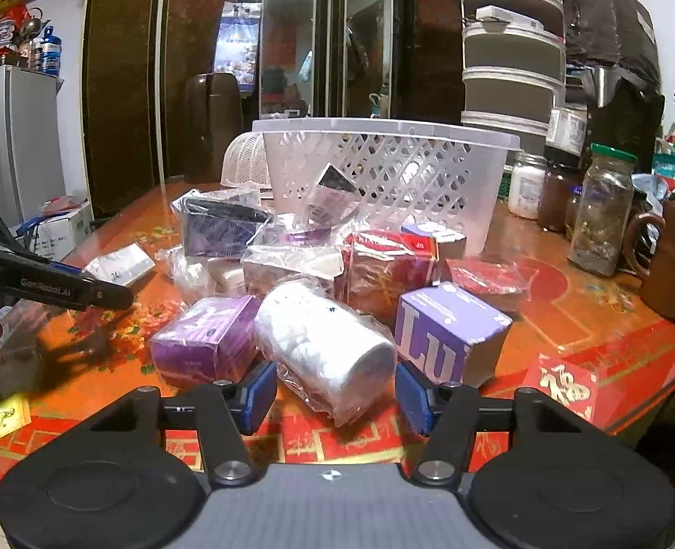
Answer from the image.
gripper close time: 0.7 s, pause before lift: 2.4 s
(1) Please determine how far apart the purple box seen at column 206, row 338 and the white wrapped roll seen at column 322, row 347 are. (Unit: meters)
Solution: approximately 0.057 metres
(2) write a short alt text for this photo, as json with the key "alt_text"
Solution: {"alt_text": "a gripper with blue-tipped fingers in front of a pile of small wrapped packages and a plastic basket on a table"}
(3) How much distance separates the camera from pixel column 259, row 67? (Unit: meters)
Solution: approximately 1.040 metres
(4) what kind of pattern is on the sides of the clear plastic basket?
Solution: diamond-like cut-out holes
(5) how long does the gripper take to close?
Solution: 0.7 s
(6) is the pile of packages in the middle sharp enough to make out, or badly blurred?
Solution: sharp enough to make out
